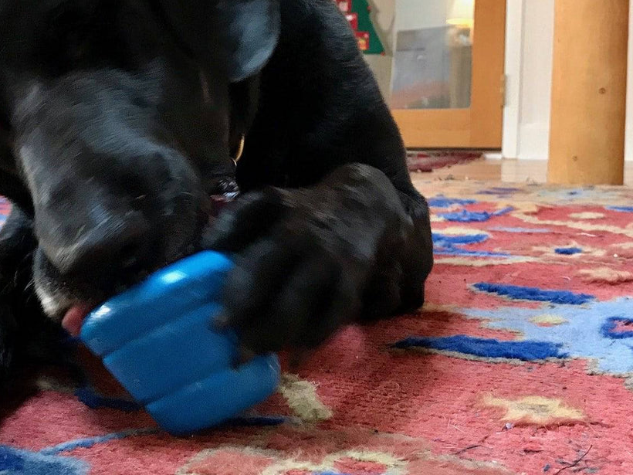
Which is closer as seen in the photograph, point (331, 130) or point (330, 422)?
point (330, 422)

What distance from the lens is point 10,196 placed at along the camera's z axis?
945 millimetres

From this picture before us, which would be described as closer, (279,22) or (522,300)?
(279,22)

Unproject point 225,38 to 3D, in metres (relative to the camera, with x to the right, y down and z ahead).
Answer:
(-0.09, -0.19, 0.82)

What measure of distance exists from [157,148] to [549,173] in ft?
7.89

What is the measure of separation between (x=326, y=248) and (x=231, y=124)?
0.29 meters

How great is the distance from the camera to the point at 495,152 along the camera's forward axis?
4.72 m

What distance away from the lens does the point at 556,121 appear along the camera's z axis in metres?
2.87

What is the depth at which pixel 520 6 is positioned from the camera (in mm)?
4443

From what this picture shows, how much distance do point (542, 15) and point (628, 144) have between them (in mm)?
757

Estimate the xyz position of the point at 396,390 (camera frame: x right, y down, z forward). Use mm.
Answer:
(74, 144, 823)

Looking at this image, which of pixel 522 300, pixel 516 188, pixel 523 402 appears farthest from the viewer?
pixel 516 188

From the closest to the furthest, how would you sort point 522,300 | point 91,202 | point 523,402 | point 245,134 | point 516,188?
point 91,202
point 523,402
point 245,134
point 522,300
point 516,188

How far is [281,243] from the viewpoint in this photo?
66cm

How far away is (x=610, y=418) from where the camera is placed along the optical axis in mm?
743

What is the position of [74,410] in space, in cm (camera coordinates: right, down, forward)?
(-22, 16, 77)

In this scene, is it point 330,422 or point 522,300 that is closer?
point 330,422

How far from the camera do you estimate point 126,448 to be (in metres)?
0.68

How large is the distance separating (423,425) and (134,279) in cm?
27

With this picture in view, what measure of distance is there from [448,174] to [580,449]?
2.71 meters

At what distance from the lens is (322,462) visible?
2.13ft

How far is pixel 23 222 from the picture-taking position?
3.43 feet

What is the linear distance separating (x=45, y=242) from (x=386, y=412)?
0.33 metres
